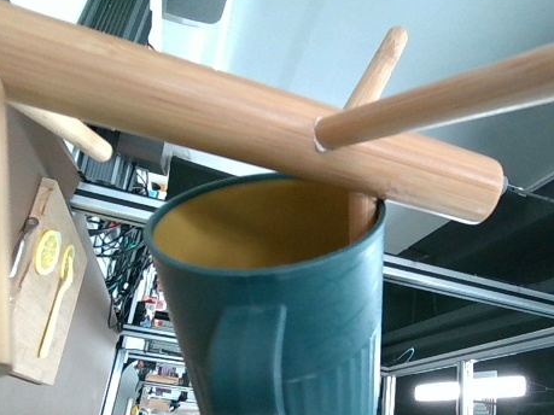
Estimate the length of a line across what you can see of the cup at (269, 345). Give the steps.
Real size ≈ 6.7 cm
Edges: (189, 372), (381, 310)
Apparent size = sqrt((381 - 189)^2 + (372 - 310)^2) = 202 px
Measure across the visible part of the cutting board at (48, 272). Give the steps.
Real size ≈ 24.6 cm
Edges: (20, 377), (67, 206)
Apparent size = sqrt((67 - 20)^2 + (377 - 206)^2) = 177 px
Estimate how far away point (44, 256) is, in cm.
60.2
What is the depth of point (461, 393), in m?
1.559
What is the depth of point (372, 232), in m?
0.145
